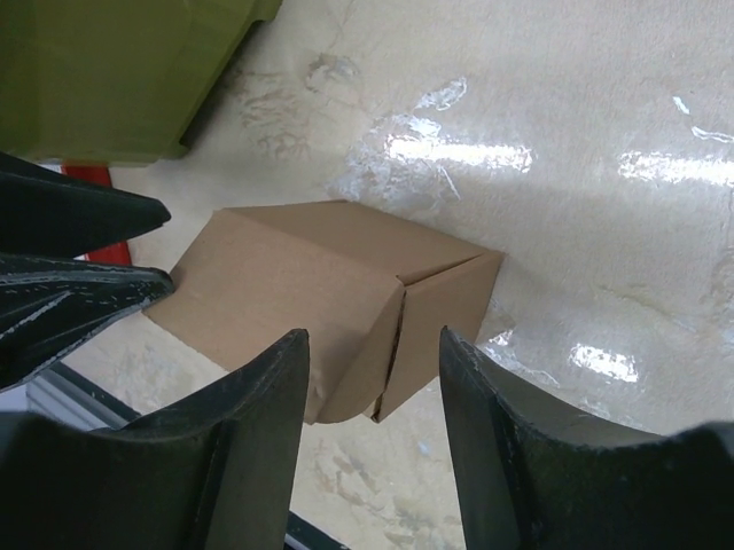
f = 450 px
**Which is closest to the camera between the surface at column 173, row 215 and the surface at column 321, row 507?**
The surface at column 321, row 507.

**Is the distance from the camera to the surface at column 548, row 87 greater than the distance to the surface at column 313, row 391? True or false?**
True.

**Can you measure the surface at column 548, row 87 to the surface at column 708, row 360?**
About 0.151 m.

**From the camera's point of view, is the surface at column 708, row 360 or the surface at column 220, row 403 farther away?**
The surface at column 708, row 360.

